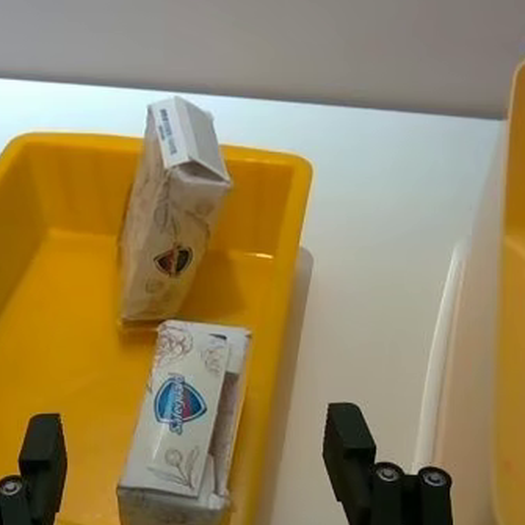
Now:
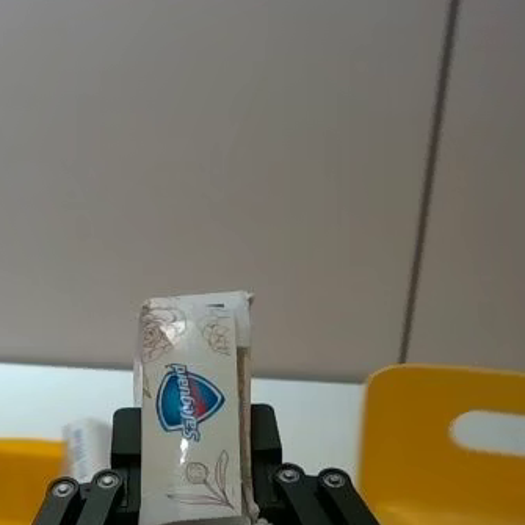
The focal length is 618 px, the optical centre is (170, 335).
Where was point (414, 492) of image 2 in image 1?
out of view
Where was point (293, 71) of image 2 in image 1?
out of view
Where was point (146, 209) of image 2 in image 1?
out of view
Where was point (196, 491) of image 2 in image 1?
moved
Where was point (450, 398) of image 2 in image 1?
out of view
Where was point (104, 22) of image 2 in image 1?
out of view
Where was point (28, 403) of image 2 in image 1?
[92, 121]
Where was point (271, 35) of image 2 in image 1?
out of view
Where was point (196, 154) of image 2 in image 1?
out of view
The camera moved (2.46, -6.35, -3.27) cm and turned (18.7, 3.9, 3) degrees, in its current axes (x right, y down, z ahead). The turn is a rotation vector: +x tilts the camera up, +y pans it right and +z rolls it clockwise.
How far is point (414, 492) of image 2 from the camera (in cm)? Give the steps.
Match in image 1: out of view, so can't triangulate
Estimated depth ≈ 42.7 cm
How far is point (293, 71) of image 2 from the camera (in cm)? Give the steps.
Match in image 1: out of view, so can't triangulate
Estimated depth ≈ 44.6 cm
